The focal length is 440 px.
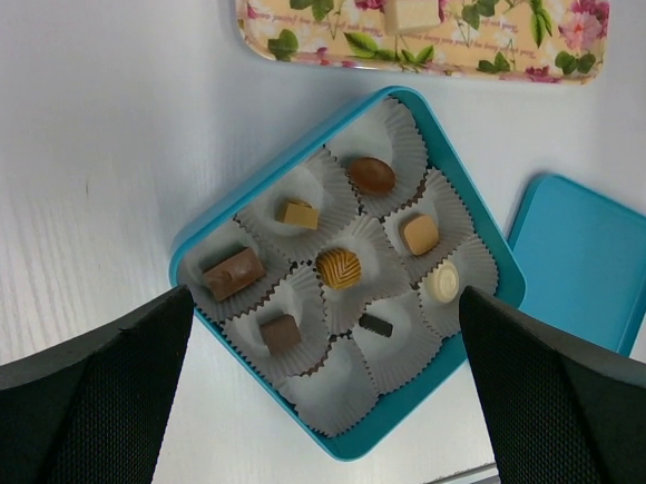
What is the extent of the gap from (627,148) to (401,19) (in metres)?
0.258

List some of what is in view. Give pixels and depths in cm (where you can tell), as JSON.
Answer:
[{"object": "teal box", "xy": [283, 177]}, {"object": "floral tray", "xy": [479, 30], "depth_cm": 32.1}, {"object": "teal lid", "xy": [585, 258], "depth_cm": 39.6}]

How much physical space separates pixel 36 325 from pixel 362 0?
292mm

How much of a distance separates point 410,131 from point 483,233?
0.296ft

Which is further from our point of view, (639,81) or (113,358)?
(639,81)

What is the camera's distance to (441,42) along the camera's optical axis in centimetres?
31.4

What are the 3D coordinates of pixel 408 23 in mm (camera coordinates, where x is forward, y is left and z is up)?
(289, -57, 146)

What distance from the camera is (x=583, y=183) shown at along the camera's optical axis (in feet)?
1.248

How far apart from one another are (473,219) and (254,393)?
0.202m

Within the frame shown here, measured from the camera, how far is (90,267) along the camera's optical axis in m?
0.270

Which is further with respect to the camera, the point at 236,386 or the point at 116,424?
the point at 236,386

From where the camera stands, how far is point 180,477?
0.311 m

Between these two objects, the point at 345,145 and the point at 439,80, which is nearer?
the point at 345,145

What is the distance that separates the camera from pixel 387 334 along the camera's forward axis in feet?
1.085

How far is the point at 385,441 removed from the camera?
0.361 metres

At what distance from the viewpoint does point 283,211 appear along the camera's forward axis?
0.284 m

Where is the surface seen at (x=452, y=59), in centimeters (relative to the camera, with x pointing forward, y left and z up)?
(31.9, -9.6, 13.5)

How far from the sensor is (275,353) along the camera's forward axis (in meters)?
0.295
